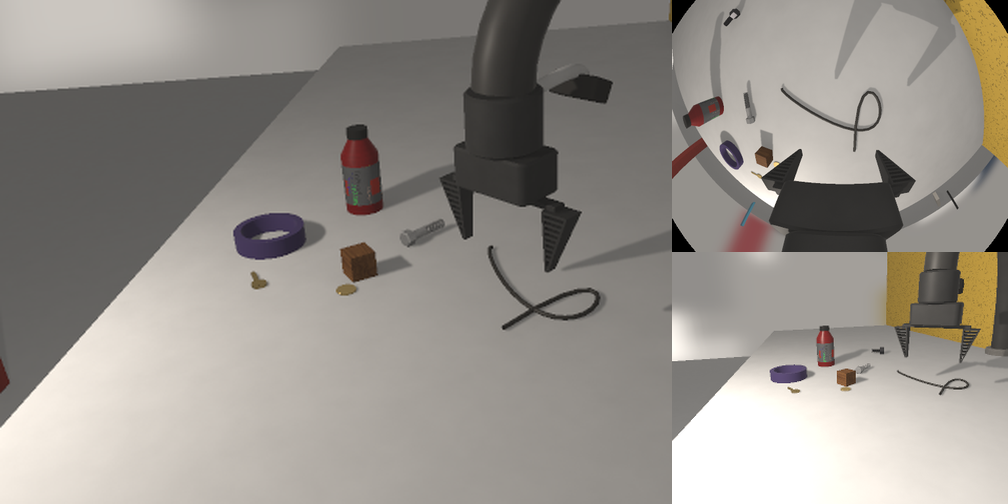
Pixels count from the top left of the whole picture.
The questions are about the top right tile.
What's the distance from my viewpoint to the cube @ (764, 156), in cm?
21.8 cm.
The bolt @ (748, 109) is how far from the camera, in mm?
194 mm.
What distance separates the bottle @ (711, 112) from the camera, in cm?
16.2 cm.
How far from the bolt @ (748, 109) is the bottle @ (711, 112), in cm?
12.3 cm.
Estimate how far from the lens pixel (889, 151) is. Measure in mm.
238 mm.
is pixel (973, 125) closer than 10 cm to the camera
No.
